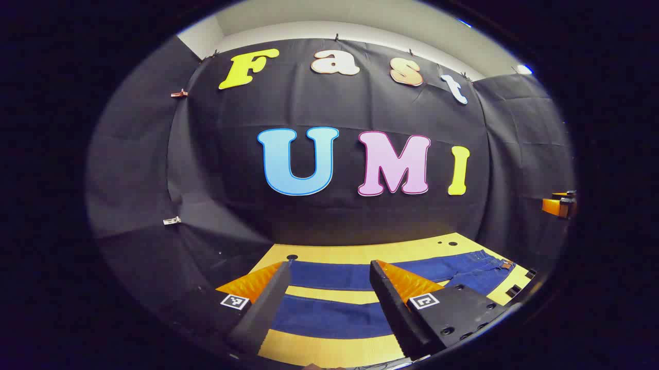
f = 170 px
Q1. Please report the distance between the lens and the yellow counter at pixel (355,253). No need to be exact.
A1. Roughly 742 mm from the viewpoint.

Q2. Please tell me the depth of the point at (443,215) as seen from the camera. No need to be exact.
A2. The point at (443,215) sits about 799 mm away.

Q3. Of the point at (403,239) and the point at (302,71), which sits deeper in the scene?
A3. My answer is the point at (403,239).

